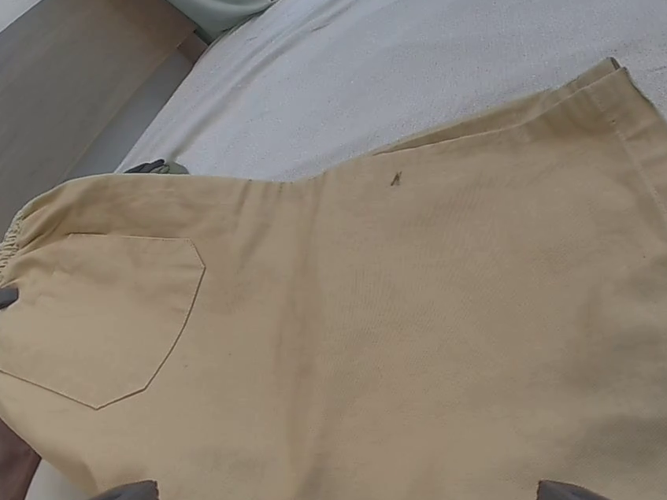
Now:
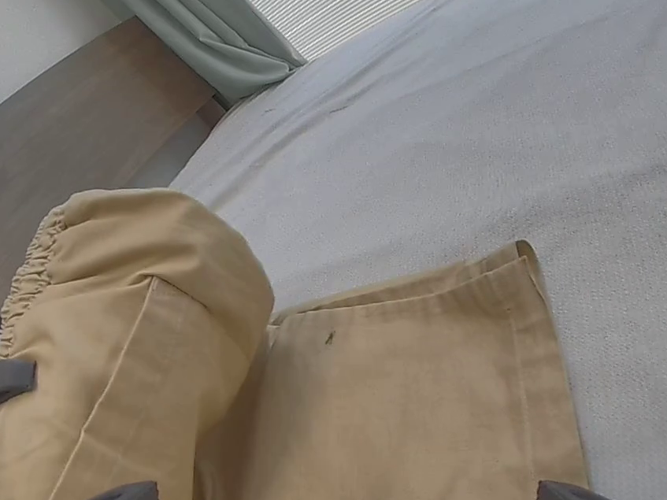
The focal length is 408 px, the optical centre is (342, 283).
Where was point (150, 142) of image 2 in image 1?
[131, 80]
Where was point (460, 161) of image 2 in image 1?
[437, 56]
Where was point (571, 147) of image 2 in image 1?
[546, 34]
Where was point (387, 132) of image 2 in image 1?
[367, 41]
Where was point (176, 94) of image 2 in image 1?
[156, 30]
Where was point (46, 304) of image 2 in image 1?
moved
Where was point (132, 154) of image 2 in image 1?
[114, 93]
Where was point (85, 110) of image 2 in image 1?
[64, 51]
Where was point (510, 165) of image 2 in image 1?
[486, 54]
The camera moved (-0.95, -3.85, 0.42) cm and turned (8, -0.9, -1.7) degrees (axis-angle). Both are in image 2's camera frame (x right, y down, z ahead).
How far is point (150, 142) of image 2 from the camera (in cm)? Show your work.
In image 1: (131, 80)
Lens distortion: too large to triangulate
Estimated depth ≈ 111.2 cm
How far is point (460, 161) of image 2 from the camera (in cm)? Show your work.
In image 1: (437, 56)
Lens distortion: too large to triangulate
Estimated depth ≈ 31.8 cm
